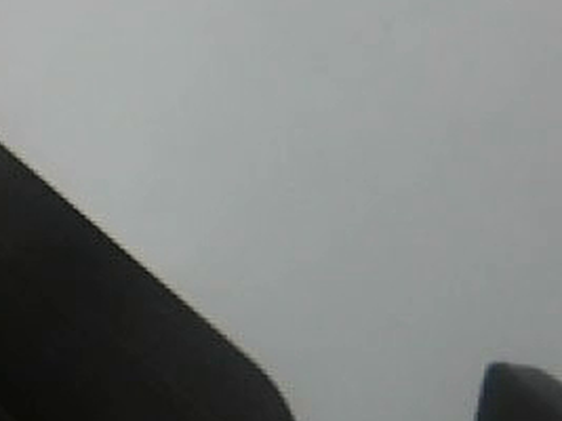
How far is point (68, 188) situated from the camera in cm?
38.8

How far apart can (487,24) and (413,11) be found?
2.6 centimetres

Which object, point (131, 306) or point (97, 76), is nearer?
point (97, 76)

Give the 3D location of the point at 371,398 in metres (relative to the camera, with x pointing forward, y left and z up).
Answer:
(0.360, -0.030, -0.063)

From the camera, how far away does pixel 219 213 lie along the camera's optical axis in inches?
14.96

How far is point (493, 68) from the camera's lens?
15.08 inches

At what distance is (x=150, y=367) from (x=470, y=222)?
0.83 m

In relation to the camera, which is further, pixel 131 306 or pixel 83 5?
pixel 131 306

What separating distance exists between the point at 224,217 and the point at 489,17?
4.72 inches

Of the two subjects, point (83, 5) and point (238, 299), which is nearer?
point (238, 299)

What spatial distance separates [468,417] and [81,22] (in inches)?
8.01

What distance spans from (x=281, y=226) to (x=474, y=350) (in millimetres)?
77

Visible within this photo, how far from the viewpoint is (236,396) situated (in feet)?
3.76

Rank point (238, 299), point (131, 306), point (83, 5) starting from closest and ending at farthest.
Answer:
point (238, 299)
point (83, 5)
point (131, 306)

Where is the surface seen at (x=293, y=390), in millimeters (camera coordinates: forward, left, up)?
(363, -4, -61)

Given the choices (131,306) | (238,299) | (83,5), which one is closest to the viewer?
(238,299)

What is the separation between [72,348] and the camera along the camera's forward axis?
1174 mm

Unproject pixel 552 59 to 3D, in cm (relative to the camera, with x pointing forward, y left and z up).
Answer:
(38.2, -9.5, 5.3)

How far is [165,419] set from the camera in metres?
1.15

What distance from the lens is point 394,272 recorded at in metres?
0.37

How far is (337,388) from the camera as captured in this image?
14.24 inches

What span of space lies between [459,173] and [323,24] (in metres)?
0.07

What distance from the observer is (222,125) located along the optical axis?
0.39m
